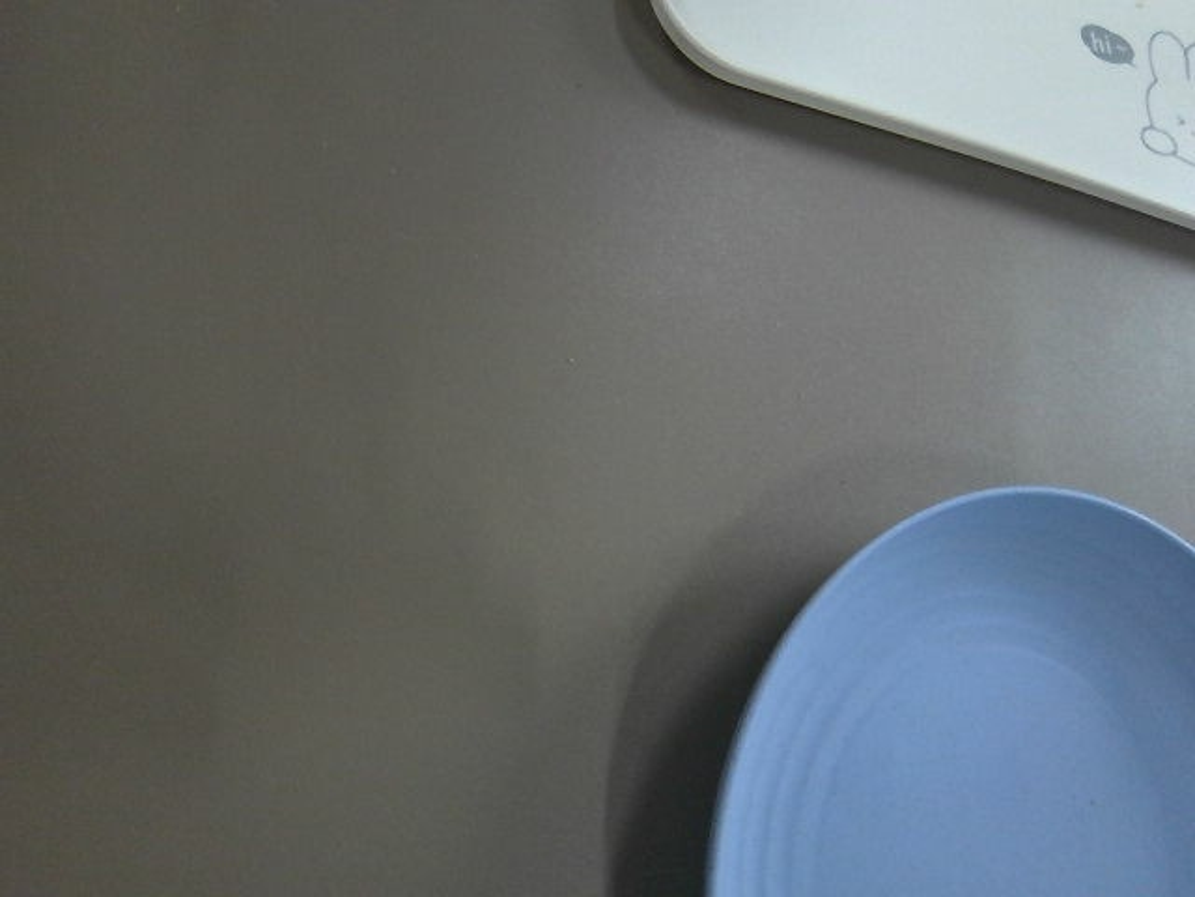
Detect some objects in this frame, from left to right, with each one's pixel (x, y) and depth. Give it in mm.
- blue plastic bowl: [994, 696]; 269 mm
- white cutting board: [1091, 96]; 331 mm

